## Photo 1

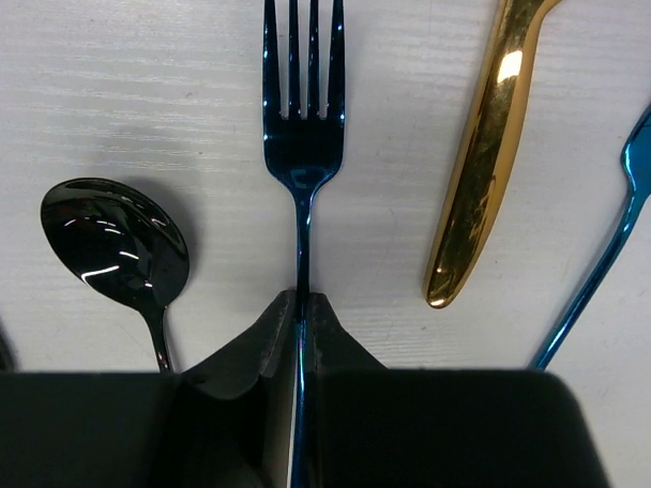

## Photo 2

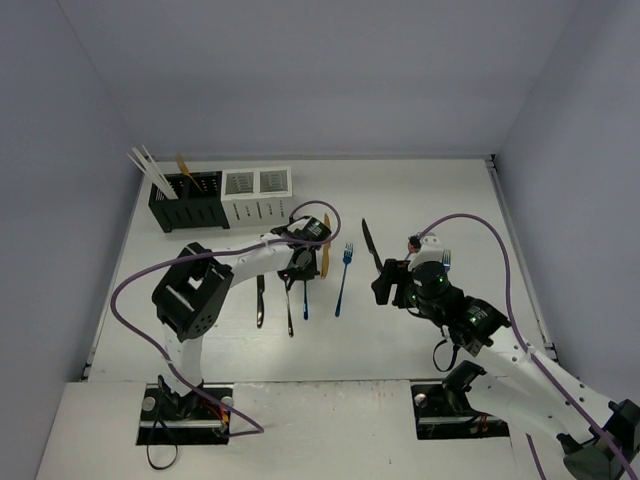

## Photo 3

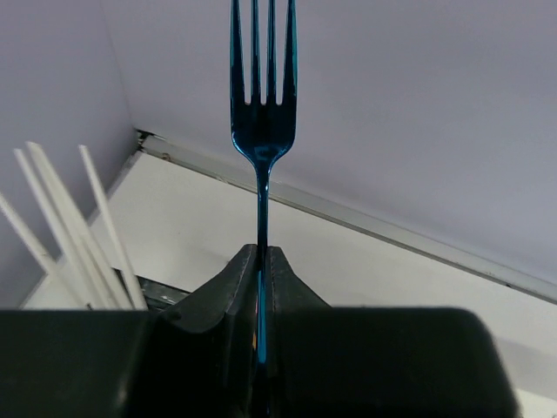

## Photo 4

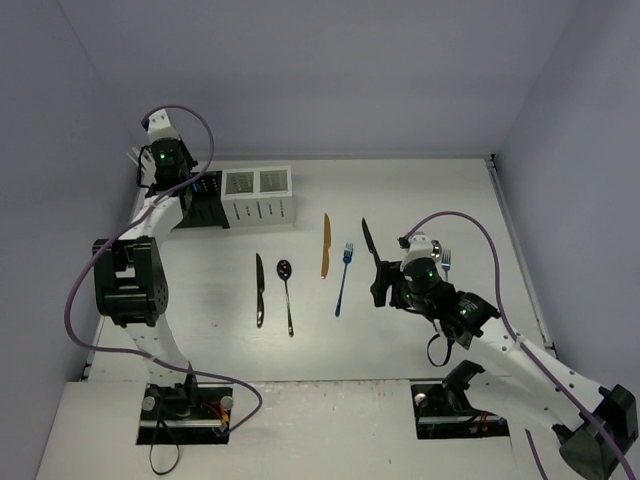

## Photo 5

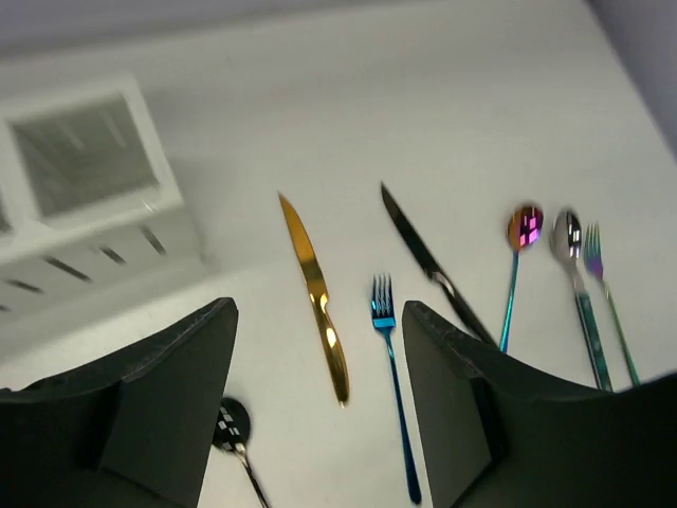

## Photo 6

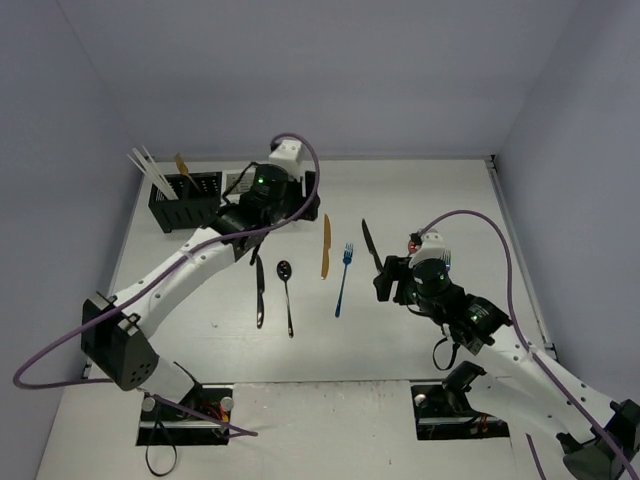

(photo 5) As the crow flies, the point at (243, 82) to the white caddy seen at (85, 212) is 26.1 cm.
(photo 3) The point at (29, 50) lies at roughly 27.1 cm from the camera.
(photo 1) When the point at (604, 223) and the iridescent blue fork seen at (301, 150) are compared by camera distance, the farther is the point at (604, 223).
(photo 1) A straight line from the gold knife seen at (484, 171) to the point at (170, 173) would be 9.7 cm long.
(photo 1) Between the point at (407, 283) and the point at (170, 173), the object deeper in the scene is the point at (407, 283).
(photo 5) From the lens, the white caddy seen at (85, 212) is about 25.9 cm away.
